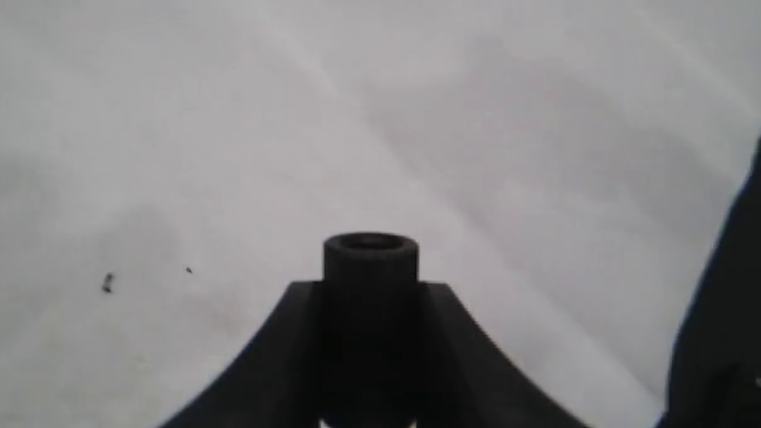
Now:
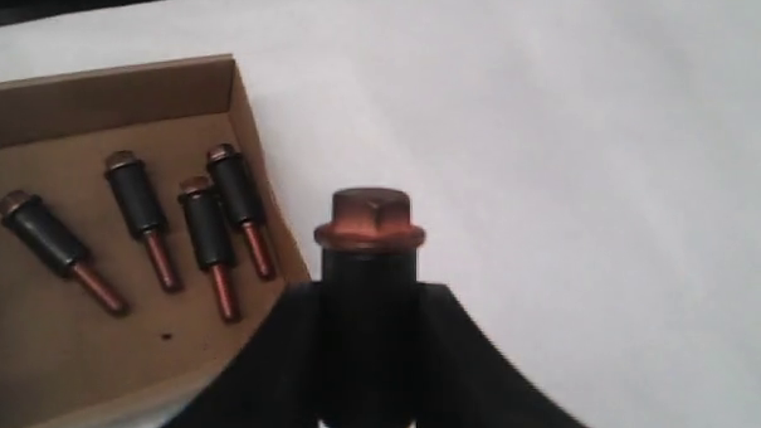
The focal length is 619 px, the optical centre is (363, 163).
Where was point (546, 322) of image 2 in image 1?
[185, 156]
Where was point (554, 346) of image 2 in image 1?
[195, 174]
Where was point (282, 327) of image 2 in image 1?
on the gripper
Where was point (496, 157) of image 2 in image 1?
[112, 27]
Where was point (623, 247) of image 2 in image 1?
[249, 78]
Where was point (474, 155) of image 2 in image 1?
[88, 29]
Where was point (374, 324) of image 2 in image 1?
moved
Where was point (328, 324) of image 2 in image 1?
on the gripper
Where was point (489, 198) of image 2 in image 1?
[110, 64]
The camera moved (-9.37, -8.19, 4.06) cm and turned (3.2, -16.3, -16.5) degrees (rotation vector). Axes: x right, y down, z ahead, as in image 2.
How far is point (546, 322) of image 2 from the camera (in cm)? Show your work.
Same point in image 1: (185, 156)
Lens distortion: small
Corrected for the turn = (185, 156) rotated by (-3.2, 16.3, 16.5) degrees = (368, 166)
Parallax in x = 368 − 546 = -178 px
Pixels from centre = 368 − 363 = 5 px
Depth = (focal length × move right − pixels from centre × move ahead) / parallax = (619 × (-9.37) − 5 × 4.06) / (-178) = (-5800.03 − 20.3) / (-178) = -5820.33 / (-178) = 32.7 cm
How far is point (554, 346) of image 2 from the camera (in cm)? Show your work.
Same point in image 1: (195, 174)
Lens distortion: small
Corrected for the turn = (195, 174) rotated by (-3.2, 16.3, 16.5) degrees = (371, 186)
Parallax in x = 371 − 554 = -183 px
Pixels from centre = 371 − 363 = 8 px
Depth = (focal length × move right − pixels from centre × move ahead) / parallax = (619 × (-9.37) − 8 × 4.06) / (-183) = (-5800.03 − 32.48) / (-183) = -5832.51 / (-183) = 31.9 cm
